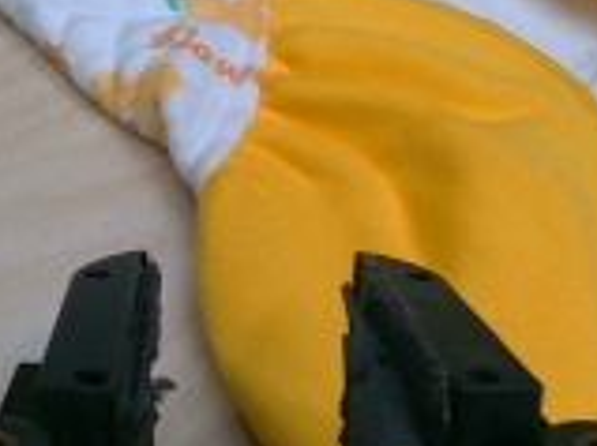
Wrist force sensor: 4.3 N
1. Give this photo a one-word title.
Fabric
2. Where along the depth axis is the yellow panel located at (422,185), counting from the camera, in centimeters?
It's 16.0 cm away.
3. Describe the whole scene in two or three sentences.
A piece of bright yellow fabric, joined to a white section with an orange and yellow print, lies on a pale wood-like surface. The two black jaws of a gripper reach in from the bottom of the view, with nothing held between them.
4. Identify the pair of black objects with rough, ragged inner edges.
The gripper's jaws
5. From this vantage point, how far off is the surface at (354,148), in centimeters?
16.5 cm or so.
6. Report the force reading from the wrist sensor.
4.3 N
